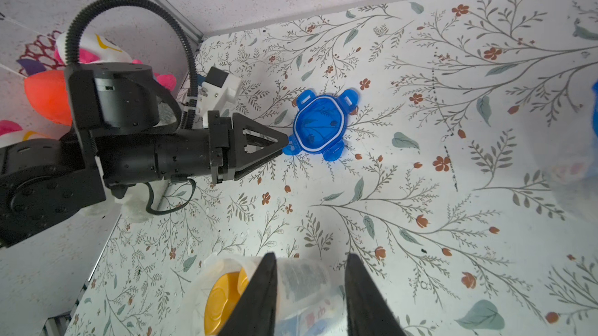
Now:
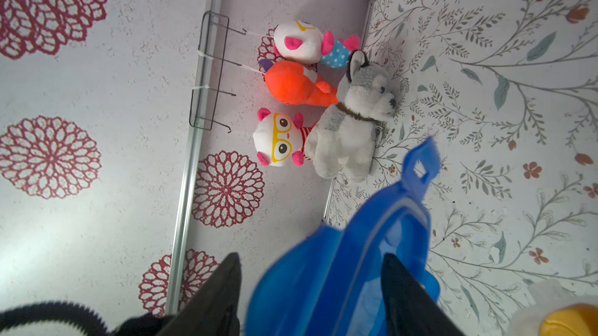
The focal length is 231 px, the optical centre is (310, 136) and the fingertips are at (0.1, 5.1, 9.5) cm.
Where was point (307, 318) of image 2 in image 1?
out of view
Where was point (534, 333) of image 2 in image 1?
[204, 298]
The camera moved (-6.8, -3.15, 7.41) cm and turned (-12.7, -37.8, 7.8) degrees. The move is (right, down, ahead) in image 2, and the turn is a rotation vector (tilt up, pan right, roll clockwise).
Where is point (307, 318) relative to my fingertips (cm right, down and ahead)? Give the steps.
Match in image 1: out of view, so can't triangulate
Depth by eye: about 9.0 cm
Right of the camera: about -0.1 cm
Down from the camera: about 6.6 cm
From the fingertips = (right, down, depth) - fingertips = (-0.1, 6.6, 9.0) - (0.1, 5.1, 9.5) = (-0.2, 1.5, -0.5) cm
Would closing now pinch that exact spot? maybe
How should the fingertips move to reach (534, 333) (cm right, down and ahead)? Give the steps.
Match in image 1: (204, 298)
Lens distortion: small
Corrected for the turn = (204, 298) rotated by (12.7, 37.8, -7.8) degrees = (383, 227)
Shift in x = 383 - 534 = -151 px
Pixels from centre = 383 - 310 = 73 px
Depth = (focal length * move right - pixels from centre * move ahead) / shift = (231 * (-6.8) - 73 * 7.41) / (-151) = (-1570.8 - 540.93) / (-151) = -2111.73 / (-151) = 14.0 cm
Right of the camera: about 13.6 cm
Down from the camera: about 11.2 cm
From the fingertips = (right, down, depth) - fingertips = (13.6, 11.2, 14.0) - (0.1, 5.1, 9.5) = (13.5, 6.1, 4.5) cm
Would closing now pinch that exact spot? no
